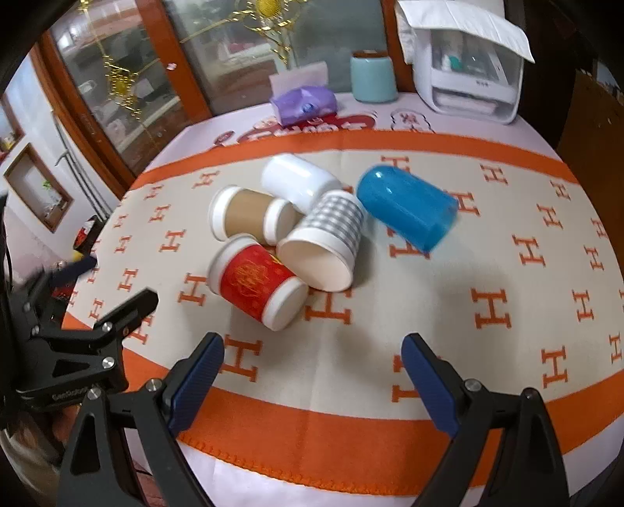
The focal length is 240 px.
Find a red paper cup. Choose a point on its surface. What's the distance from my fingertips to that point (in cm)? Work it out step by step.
Where the fingertips would meet: at (314, 334), depth ≈ 12.9 cm
Red paper cup: at (245, 275), depth ≈ 20.1 cm
Forward = object depth - fingertip depth = 20.1 - 12.9 = 7.2 cm
Right of the fingertips ≈ -5.9 cm
Down from the fingertips ≈ -3.0 cm
Total distance = √(forward² + right² + down²) = √(7.2² + (-5.9)² + (-3.0)²) = 9.8 cm
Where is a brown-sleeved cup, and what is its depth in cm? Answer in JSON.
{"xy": [239, 210], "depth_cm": 25.3}
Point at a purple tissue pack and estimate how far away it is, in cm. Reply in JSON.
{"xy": [306, 103], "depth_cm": 43.2}
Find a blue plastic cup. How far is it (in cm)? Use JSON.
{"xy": [414, 208], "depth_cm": 21.4}
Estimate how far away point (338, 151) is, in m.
0.37
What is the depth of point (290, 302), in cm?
20.8
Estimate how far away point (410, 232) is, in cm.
22.7
